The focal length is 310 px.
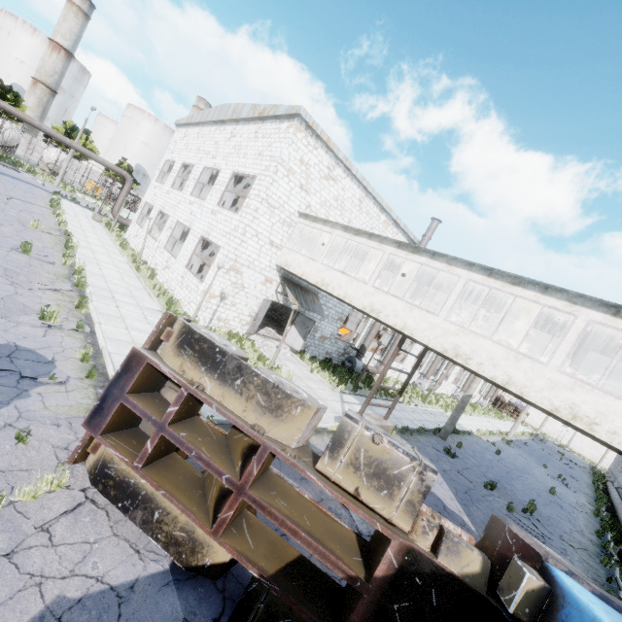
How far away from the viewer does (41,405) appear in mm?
5871

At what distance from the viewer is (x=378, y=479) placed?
161 inches

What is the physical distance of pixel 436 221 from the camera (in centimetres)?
2266

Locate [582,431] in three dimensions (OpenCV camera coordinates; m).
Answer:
(6.76, 2.99, 7.74)

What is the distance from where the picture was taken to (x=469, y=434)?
24.5m

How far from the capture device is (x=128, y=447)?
4762 mm

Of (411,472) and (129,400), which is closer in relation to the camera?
(411,472)

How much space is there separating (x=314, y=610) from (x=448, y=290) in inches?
499

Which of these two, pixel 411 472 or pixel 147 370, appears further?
pixel 147 370

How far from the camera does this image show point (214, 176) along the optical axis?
3067cm

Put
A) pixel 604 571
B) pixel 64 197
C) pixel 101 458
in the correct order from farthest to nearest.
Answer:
1. pixel 64 197
2. pixel 604 571
3. pixel 101 458

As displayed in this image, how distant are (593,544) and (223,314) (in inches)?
833

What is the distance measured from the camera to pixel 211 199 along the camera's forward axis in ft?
60.1

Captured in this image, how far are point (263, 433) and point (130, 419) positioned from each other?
2440 mm

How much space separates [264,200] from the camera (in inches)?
595

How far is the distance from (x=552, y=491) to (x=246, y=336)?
21820 millimetres

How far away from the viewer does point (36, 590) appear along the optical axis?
346cm

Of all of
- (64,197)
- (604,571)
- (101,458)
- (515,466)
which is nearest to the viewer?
(101,458)

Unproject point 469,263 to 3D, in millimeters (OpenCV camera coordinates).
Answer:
(5177, -1536, 10133)

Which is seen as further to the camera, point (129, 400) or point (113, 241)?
point (113, 241)

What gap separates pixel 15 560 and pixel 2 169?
1561 inches

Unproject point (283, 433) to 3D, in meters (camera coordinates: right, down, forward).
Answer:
(-0.40, 1.79, 4.54)

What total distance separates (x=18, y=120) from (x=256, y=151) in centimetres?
6533
